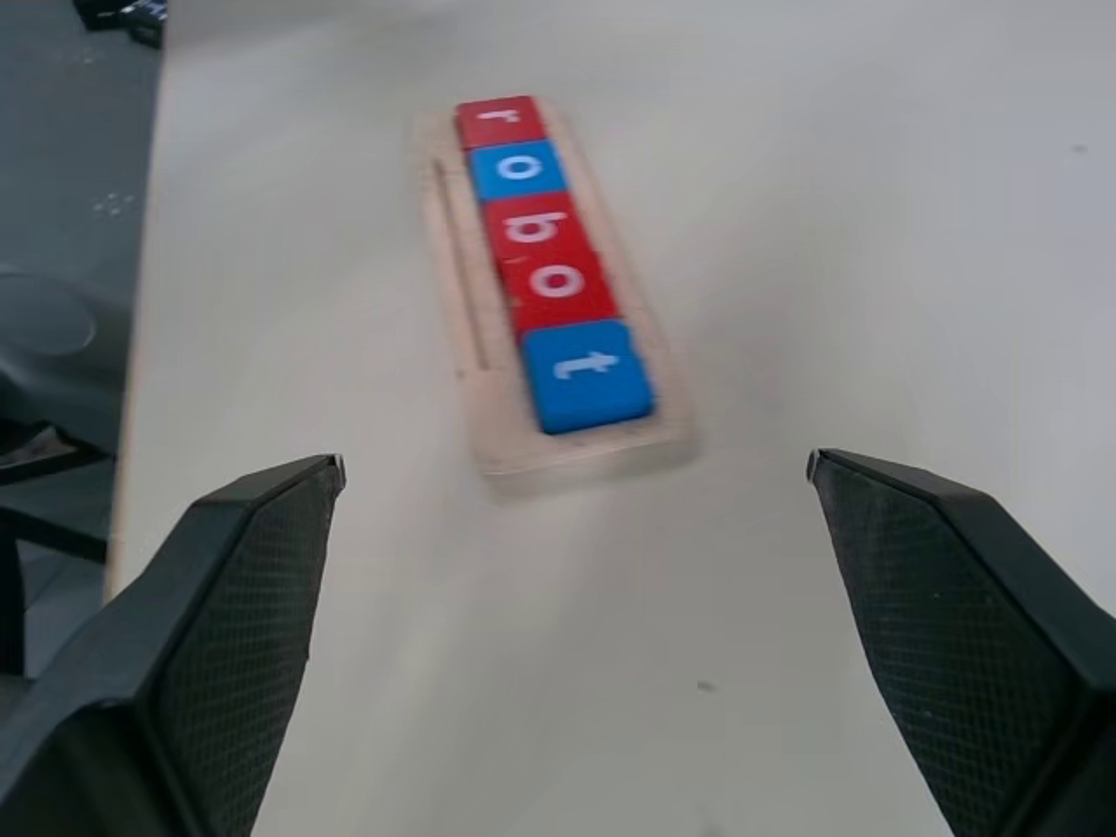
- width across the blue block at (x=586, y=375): 3.2 centimeters
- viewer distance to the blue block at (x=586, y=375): 19.9 centimeters
